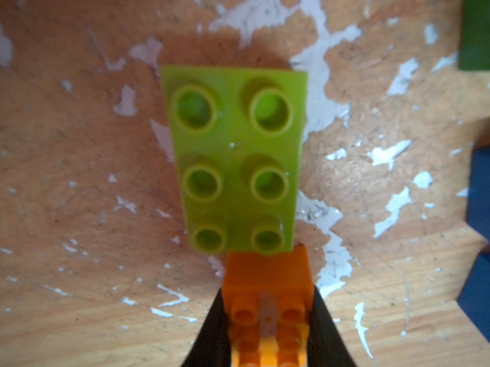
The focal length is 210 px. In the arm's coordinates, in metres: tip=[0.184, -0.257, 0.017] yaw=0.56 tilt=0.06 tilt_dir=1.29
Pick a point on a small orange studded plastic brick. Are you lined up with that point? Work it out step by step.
Small orange studded plastic brick: pixel (268, 288)
Spot straight below the gripper: (270, 297)
Gap right in the image ≈ -0.001 m
Gap up in the image ≈ 0.024 m
Image right, in the arm's axes = (cos(yaw), sin(yaw)) = (cos(0.56), sin(0.56)) = (0.847, 0.531)
Image up, in the arm's axes = (-sin(yaw), cos(yaw)) = (-0.531, 0.847)
Move = gap right * image right + gap up * image up = -0.001 * (0.847, 0.531) + 0.024 * (-0.531, 0.847) = (-0.014, 0.020) m
Target = tip + move = (0.184, -0.257) + (-0.014, 0.020) = (0.170, -0.237) m
Length of the move = sqrt((-0.014)^2 + 0.020^2) = 0.024 m
Lined up (within 0.02 m)? 0.024 >= 0.02, so no
